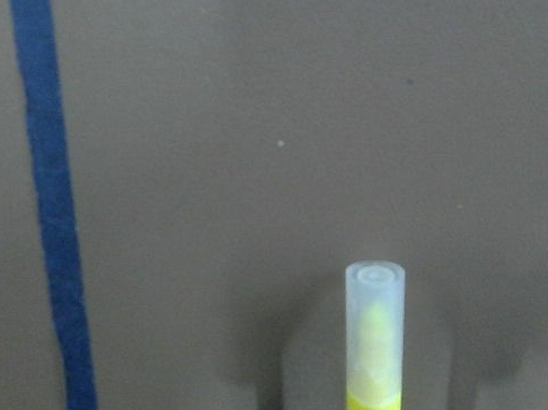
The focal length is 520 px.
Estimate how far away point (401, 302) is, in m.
0.144
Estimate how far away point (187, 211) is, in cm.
14.0
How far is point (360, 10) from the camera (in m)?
0.127
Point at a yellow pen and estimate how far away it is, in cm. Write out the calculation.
Position in the image: (374, 365)
Opposite edges: (346, 349), (403, 349)
Span in pixels = 403 - 346 = 57 px
Physical span: about 1.6 cm
Depth = focal length * physical span / span in pixels = 520 * 1.6 / 57 = 14.6 cm
